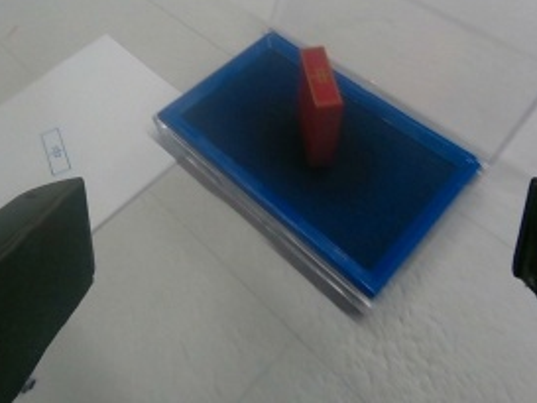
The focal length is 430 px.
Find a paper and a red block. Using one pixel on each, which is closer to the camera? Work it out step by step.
Paper: pixel (71, 130), depth ≈ 23.2 cm
Red block: pixel (319, 99), depth ≈ 15.8 cm
Compare the depths: 15.8 < 23.2
Closer: red block
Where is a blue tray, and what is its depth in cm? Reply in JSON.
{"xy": [360, 207], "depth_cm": 18.2}
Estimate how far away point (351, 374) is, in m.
0.16
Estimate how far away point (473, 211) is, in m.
0.20
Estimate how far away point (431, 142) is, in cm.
19.7
